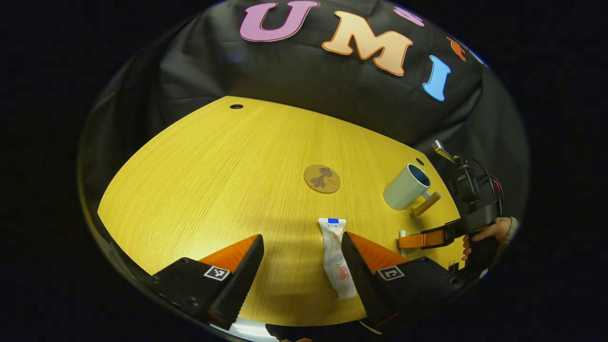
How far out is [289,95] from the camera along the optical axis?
556 millimetres

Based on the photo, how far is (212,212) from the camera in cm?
20.5

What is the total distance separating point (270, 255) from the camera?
18.1 centimetres

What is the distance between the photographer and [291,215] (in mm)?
240

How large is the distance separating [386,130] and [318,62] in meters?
0.471

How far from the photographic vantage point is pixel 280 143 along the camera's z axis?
383 mm

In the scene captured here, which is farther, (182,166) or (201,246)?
(182,166)

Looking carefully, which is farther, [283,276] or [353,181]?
[353,181]

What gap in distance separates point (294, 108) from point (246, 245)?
630 millimetres

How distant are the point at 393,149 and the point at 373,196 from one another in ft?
1.242

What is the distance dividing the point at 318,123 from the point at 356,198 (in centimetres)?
36.8

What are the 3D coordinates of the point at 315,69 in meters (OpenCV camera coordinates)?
(0.044, -0.469, 0.449)

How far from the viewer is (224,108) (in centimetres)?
46.7

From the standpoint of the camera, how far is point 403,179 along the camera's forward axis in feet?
0.868

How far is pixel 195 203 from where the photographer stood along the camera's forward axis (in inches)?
8.05

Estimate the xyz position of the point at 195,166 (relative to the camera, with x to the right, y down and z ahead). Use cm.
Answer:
(-22.5, -2.4, 25.8)

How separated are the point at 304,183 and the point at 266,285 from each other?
21.9 centimetres

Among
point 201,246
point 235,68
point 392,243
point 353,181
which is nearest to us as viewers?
point 201,246

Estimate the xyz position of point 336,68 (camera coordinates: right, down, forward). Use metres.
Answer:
(0.124, -0.472, 0.436)

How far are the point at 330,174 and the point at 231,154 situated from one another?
0.750ft

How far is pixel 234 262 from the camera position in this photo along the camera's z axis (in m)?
0.085

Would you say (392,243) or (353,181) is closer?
(392,243)

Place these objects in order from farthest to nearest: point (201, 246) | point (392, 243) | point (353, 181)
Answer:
point (353, 181)
point (392, 243)
point (201, 246)
